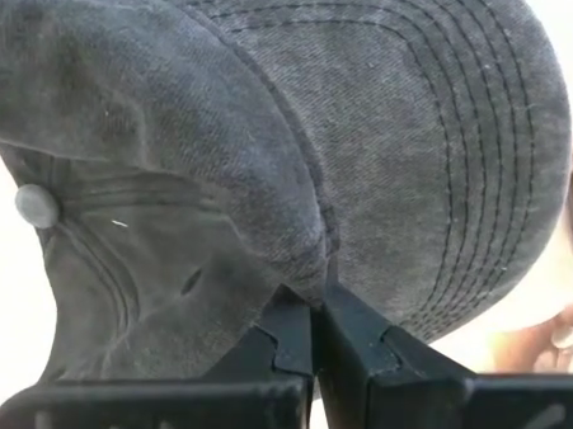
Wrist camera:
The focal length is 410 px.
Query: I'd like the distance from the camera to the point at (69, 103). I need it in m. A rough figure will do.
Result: 0.10m
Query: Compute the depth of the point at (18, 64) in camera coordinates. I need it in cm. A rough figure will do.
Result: 10cm
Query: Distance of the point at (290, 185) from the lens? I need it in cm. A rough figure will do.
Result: 10cm
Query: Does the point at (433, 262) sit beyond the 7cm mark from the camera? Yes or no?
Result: yes
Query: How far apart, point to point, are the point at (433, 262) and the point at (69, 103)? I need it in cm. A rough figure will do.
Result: 11cm
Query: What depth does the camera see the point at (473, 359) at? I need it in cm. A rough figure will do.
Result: 29cm
